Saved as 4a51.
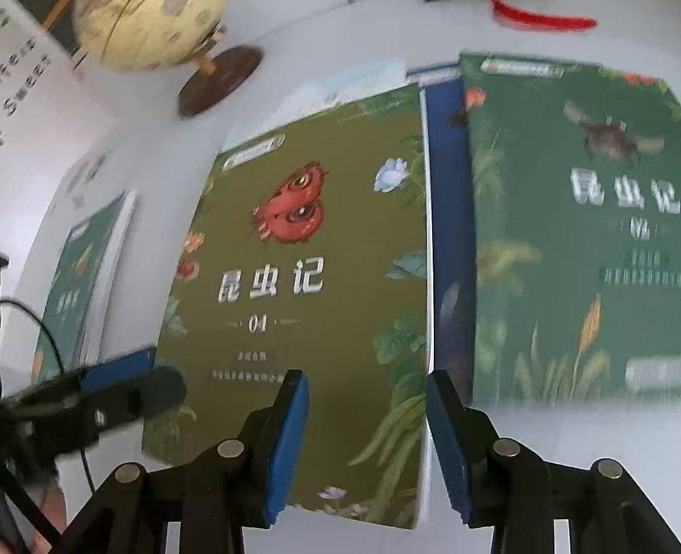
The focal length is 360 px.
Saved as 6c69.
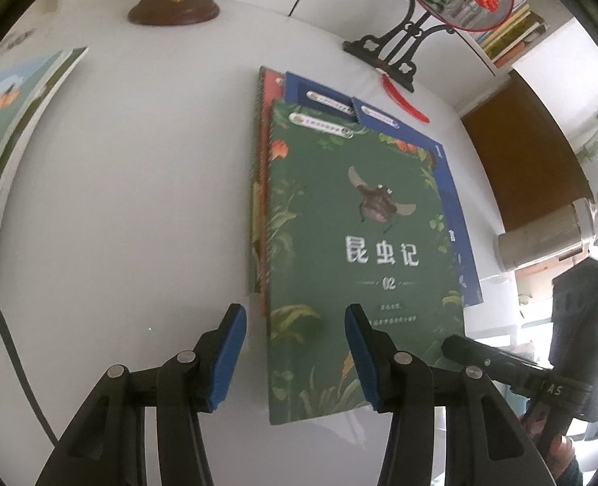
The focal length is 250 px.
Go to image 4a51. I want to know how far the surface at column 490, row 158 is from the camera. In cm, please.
The depth is 15.7 cm.
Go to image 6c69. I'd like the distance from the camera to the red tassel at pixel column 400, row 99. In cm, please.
It's 32.8 cm away.
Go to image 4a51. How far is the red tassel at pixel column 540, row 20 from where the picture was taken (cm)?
I'd estimate 22.3 cm.
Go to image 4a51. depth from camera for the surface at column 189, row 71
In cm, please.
It's about 48.8 cm away.
